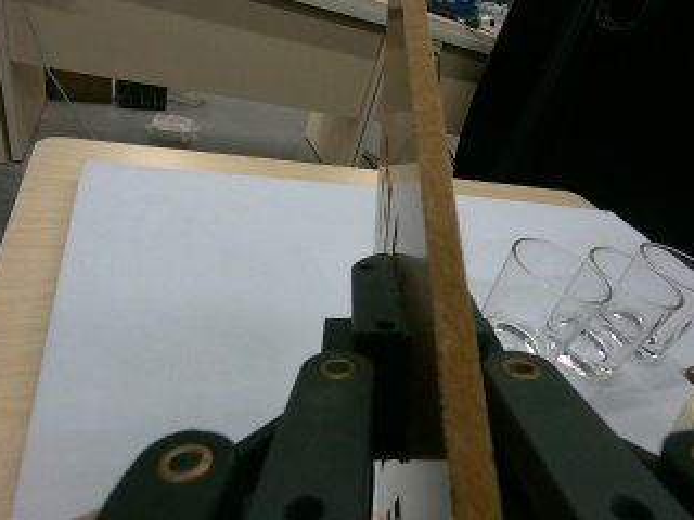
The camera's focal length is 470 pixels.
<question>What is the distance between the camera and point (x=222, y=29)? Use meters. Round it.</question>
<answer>1.51 m, roughly.</answer>
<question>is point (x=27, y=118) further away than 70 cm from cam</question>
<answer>Yes.</answer>
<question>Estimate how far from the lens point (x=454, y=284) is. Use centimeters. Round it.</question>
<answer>6 cm.</answer>
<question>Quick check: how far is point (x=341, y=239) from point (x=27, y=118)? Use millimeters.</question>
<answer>I'd say 1675 mm.</answer>
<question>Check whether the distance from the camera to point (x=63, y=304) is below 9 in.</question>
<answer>No.</answer>
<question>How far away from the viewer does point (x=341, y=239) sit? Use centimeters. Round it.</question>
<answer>I'd say 44 cm.</answer>
